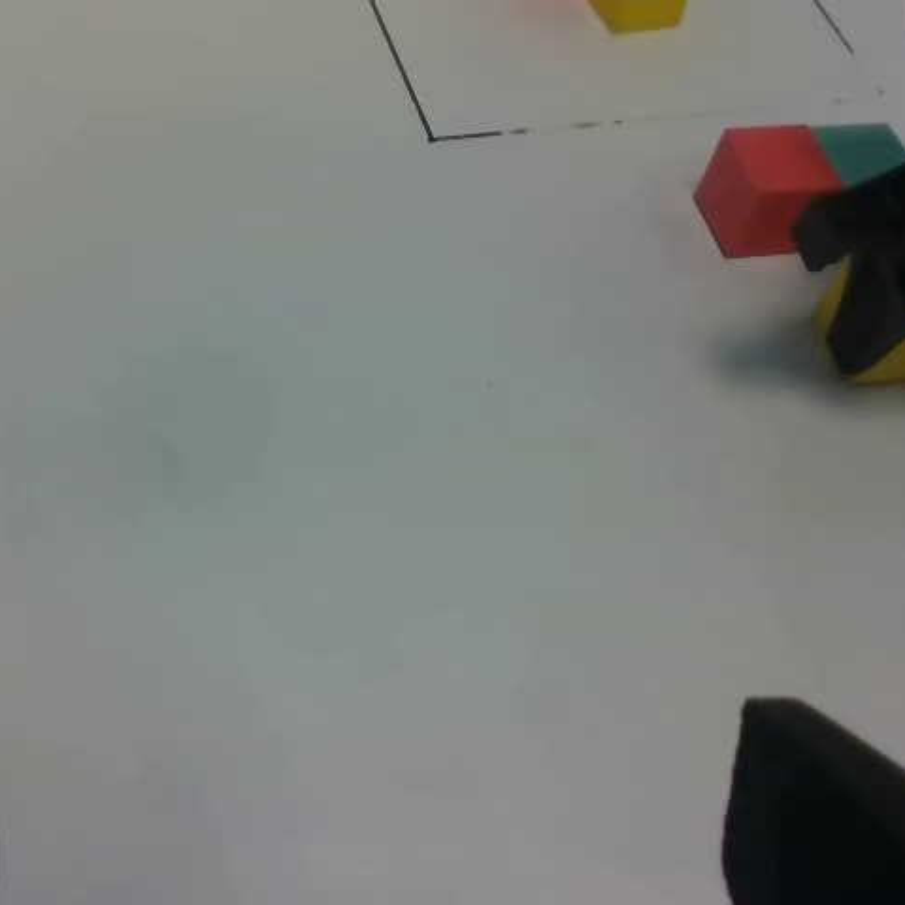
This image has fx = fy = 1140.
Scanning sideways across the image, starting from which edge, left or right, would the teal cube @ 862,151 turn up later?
left
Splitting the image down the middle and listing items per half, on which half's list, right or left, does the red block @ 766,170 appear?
right
